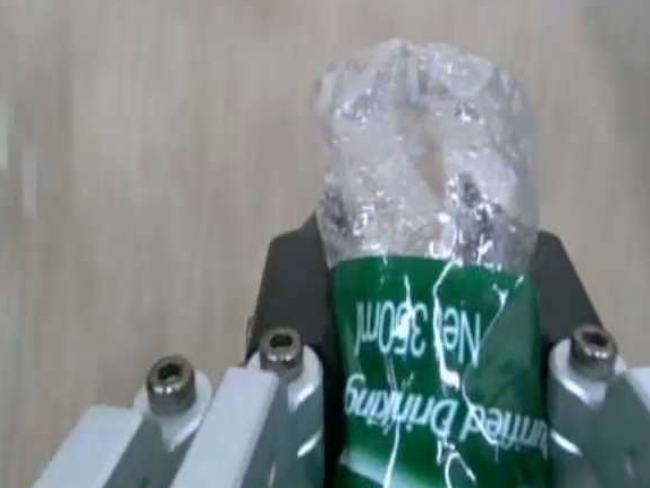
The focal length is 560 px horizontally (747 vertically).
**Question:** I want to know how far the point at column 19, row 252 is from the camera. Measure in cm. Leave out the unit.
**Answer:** 30

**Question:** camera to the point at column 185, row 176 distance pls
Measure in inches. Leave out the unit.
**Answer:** 14

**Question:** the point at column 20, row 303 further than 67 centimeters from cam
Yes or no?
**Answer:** no

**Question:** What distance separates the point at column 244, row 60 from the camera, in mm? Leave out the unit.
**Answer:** 406

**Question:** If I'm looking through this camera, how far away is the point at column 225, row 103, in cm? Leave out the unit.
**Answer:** 38

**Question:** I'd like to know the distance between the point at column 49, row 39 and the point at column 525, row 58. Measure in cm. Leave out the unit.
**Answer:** 38

